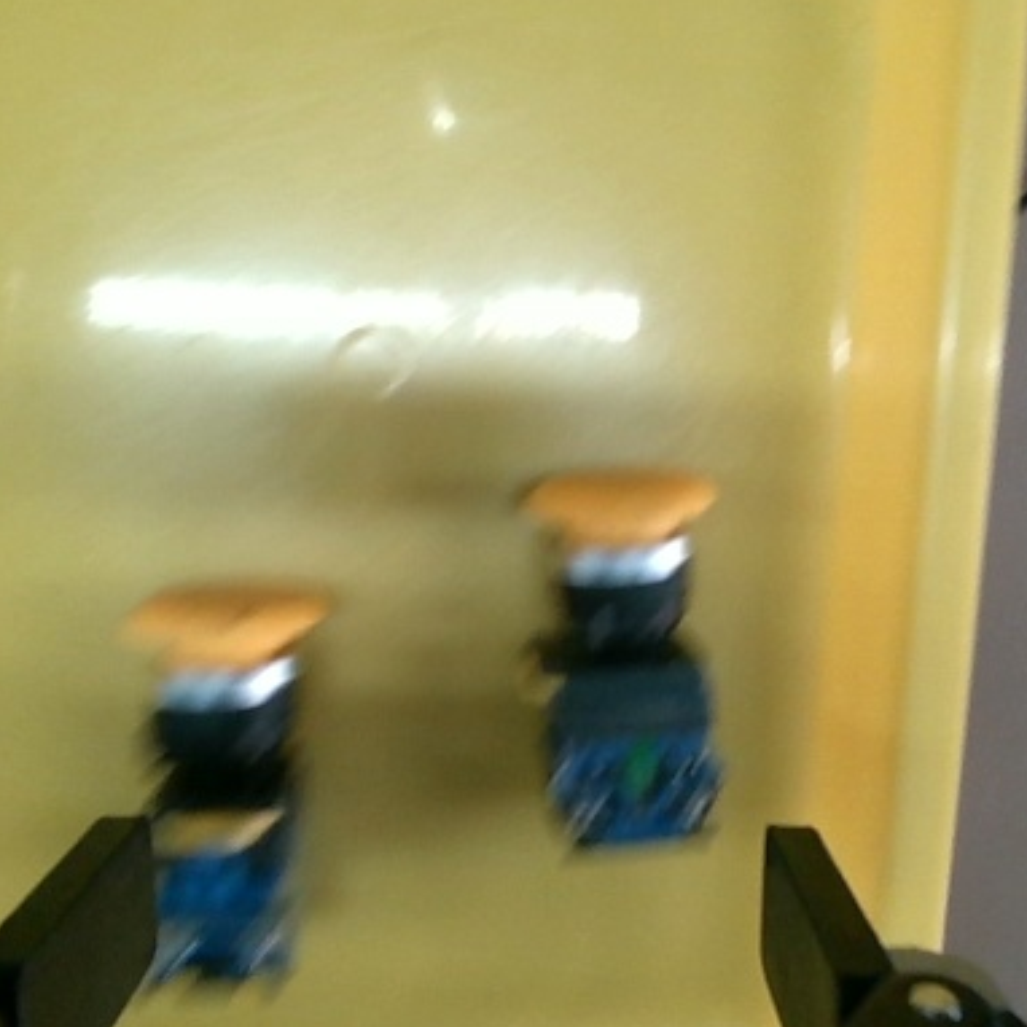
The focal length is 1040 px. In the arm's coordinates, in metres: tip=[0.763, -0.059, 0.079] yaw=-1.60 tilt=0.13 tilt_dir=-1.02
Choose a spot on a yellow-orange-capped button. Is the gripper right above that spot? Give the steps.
Yellow-orange-capped button: at (617, 506)
Going straight down, the gripper lands at: (449, 715)
Error right in the image ≈ 0.034 m
Error up in the image ≈ 0.050 m
Image right, in the arm's axes = (cos(yaw), sin(yaw)) = (cos(-1.60), sin(-1.60)) = (-0.029, -1.000)
Image up, in the arm's axes = (-sin(yaw), cos(yaw)) = (1.000, -0.029)
Move = error right × image right + error up × image up = 0.034 × (-0.029, -1.000) + 0.050 × (1.000, -0.029) = (0.049, -0.035) m
New position = tip + move = (0.763, -0.059) + (0.049, -0.035) = (0.812, -0.094) m
Distance to move = √(0.049² + (-0.035)²) = 0.060 m
Lined up (within 0.02 m)? 0.060 ≥ 0.02, so no
